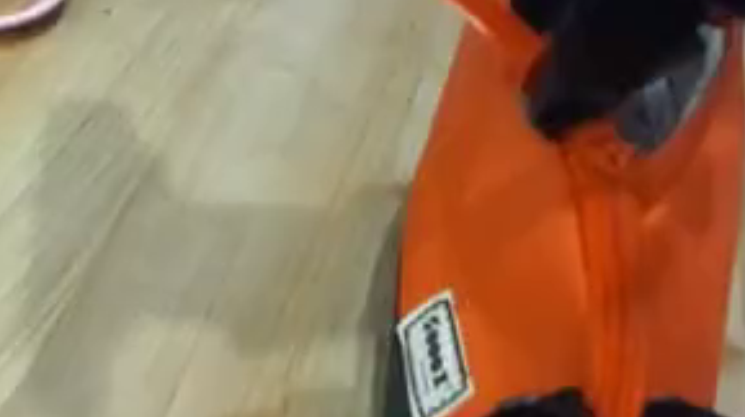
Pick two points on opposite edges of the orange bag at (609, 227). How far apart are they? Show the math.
True size ≈ 9.2 cm
Endpoints: (408, 202), (735, 244)
Size in the image = sqrt((735 - 408)^2 + (244 - 202)^2) = 330 px
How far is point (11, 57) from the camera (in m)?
0.395
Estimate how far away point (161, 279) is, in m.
0.318
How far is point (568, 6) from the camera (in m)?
0.198
